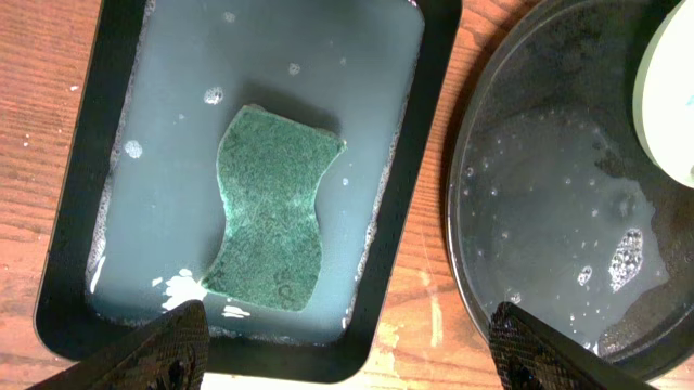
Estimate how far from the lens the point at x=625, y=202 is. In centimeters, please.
~31.0 cm
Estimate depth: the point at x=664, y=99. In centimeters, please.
~30.0 cm
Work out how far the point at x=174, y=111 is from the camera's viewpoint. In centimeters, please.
~21.3 cm
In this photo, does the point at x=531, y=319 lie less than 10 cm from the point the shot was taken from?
Yes
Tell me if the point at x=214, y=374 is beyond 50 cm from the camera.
No
